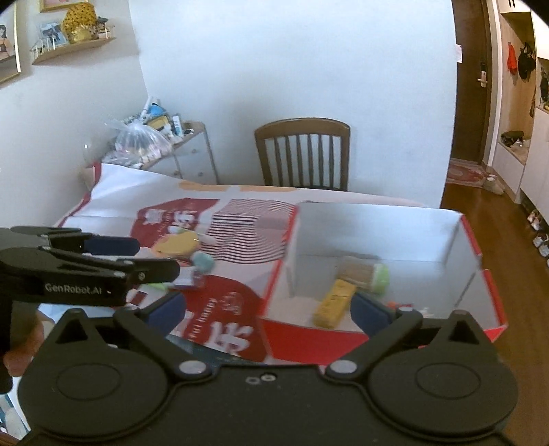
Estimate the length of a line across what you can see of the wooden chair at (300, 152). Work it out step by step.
Physical span ~ 44.3 cm
Opposite edges: (257, 150), (349, 155)
Apparent span = sqrt((349 - 257)**2 + (155 - 150)**2) = 92 px
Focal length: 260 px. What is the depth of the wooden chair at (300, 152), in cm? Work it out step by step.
Depth = focal length * physical span / apparent span = 260 * 44.3 / 92 = 125.2 cm
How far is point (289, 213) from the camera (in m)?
0.55
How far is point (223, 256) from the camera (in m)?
0.48
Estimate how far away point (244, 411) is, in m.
0.04
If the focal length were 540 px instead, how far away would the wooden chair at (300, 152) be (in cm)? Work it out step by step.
Depth = focal length * physical span / apparent span = 540 * 44.3 / 92 = 260.0 cm
